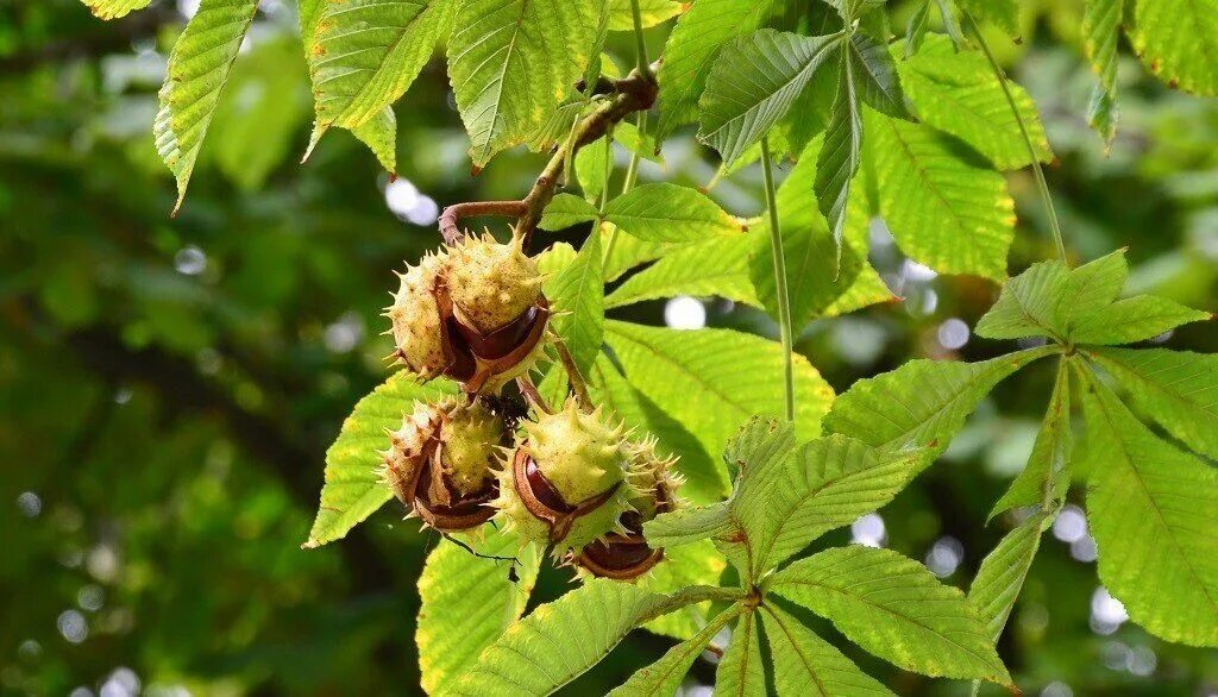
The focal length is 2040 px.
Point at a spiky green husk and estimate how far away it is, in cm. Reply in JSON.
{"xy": [419, 316], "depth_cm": 72.9}
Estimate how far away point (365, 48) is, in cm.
69.0
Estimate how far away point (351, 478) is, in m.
0.828
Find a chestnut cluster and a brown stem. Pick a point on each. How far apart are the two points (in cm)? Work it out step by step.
Chestnut cluster: pixel (498, 452), depth: about 75.2 cm
Brown stem: pixel (552, 175), depth: about 76.4 cm
Gap across the image: about 10.5 cm
Depth gap = 76.4 - 75.2 = 1.2 cm
Total distance = sqrt(gap across the image^2 + depth gap^2) = sqrt(10.5^2 + 1.2^2) = 10.6 cm
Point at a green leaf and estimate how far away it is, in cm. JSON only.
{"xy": [895, 610], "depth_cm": 67.0}
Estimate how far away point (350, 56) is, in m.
0.691
